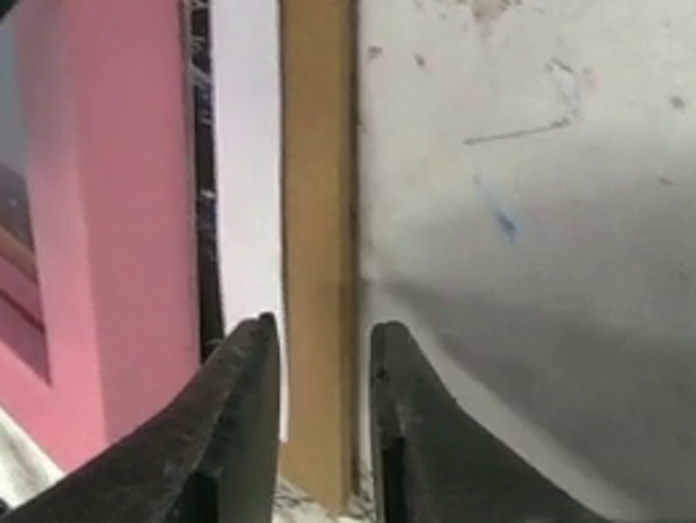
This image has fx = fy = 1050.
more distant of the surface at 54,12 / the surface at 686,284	The surface at 54,12
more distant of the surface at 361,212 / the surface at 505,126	The surface at 361,212
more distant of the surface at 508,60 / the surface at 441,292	The surface at 441,292
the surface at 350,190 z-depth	15.8 centimetres
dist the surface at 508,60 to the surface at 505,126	0.9 centimetres
